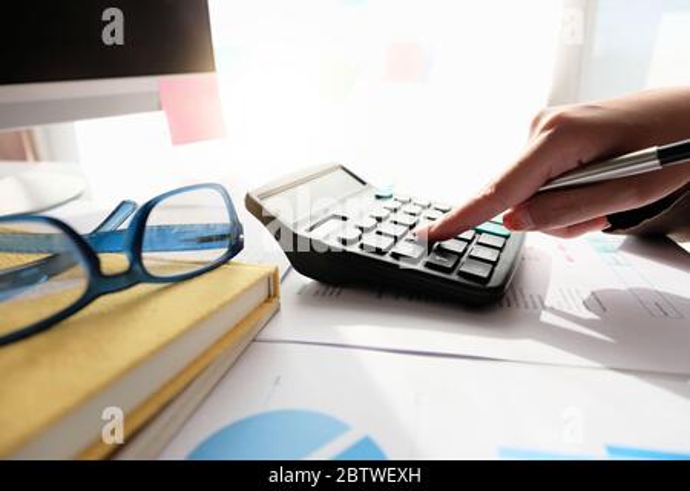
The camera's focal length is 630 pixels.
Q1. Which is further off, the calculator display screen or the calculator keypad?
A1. the calculator display screen

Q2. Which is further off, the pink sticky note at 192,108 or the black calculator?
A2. the pink sticky note

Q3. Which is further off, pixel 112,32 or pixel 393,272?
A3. pixel 112,32

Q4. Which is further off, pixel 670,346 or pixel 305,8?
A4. pixel 305,8

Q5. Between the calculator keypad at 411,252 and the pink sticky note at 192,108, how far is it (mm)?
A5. 344 mm

